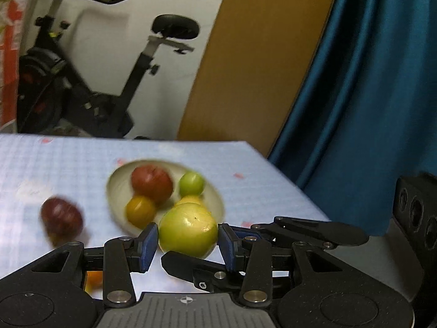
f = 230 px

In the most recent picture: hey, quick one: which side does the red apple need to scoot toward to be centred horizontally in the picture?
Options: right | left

right

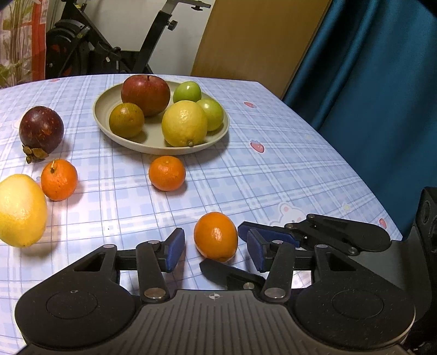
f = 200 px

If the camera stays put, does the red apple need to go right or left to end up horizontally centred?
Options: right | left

right

